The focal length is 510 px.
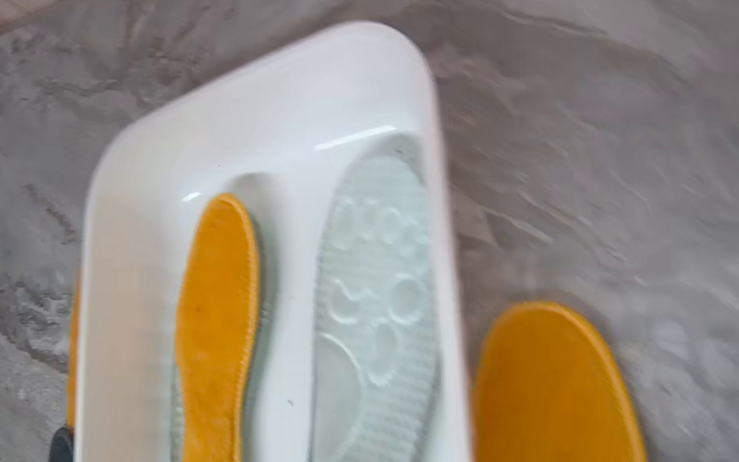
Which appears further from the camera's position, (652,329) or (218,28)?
(218,28)

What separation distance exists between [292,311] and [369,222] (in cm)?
7.3

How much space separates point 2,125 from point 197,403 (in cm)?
46.9

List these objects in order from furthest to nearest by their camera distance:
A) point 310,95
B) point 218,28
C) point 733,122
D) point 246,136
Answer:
point 218,28
point 246,136
point 310,95
point 733,122

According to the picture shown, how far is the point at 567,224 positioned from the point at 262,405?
207 mm

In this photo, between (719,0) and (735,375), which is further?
(719,0)

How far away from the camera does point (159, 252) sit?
365mm

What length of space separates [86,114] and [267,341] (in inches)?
13.02

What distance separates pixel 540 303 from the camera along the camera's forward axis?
0.859ft

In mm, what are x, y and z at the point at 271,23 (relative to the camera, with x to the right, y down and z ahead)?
(-77, -143, 402)

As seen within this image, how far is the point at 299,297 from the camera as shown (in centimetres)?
32.2

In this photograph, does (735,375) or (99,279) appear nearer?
(735,375)

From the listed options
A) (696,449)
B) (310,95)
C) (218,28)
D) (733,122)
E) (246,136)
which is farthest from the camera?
(218,28)

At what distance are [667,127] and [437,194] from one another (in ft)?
0.390

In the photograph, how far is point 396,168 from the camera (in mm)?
307

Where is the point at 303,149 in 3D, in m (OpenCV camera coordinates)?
(-0.046, -0.049, 0.346)

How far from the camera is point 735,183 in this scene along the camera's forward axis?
24.2 centimetres

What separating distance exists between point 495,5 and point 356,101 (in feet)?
0.304

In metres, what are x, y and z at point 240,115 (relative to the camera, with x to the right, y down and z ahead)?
(-0.085, -0.067, 0.332)

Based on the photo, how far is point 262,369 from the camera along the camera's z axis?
1.061 ft

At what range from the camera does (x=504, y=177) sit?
0.951 ft

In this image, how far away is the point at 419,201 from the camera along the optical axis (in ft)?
0.965

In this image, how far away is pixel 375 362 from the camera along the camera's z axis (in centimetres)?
28.8
